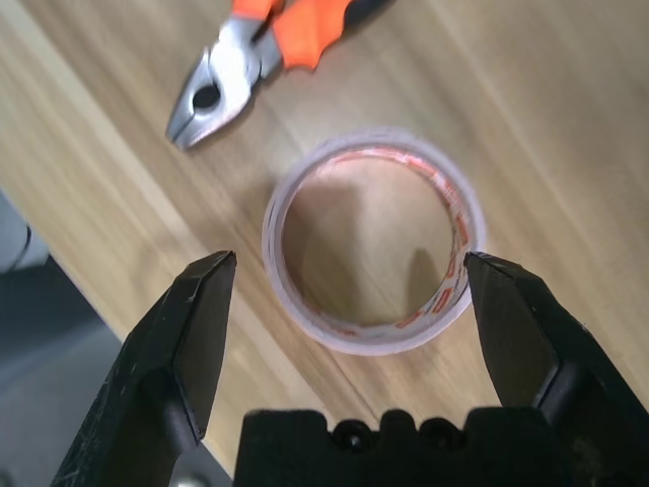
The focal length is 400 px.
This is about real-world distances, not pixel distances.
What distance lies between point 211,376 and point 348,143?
0.103 metres

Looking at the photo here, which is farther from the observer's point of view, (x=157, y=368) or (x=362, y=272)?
(x=362, y=272)

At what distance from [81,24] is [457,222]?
172mm

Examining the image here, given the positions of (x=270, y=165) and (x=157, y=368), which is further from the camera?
(x=270, y=165)

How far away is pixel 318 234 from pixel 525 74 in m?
0.108

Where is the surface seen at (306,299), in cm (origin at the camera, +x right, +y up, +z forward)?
(-0.6, -2.5, 17.2)

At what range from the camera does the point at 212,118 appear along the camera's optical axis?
6.04 inches

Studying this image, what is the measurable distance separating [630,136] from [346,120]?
0.120m

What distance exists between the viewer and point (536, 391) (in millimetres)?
82

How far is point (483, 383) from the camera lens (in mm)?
176

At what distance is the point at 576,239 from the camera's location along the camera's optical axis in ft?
0.563

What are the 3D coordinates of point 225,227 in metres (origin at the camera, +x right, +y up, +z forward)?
(-0.039, 0.006, 0.167)

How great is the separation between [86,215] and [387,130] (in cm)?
12.8

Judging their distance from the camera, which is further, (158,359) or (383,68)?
(383,68)

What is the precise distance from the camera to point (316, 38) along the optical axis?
152 millimetres

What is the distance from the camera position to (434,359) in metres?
0.175

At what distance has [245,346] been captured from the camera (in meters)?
0.172

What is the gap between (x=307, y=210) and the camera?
0.552ft

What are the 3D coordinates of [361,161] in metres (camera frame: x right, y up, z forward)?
(0.017, 0.033, 0.167)

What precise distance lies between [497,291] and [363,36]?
0.379 ft

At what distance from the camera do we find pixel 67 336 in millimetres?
289
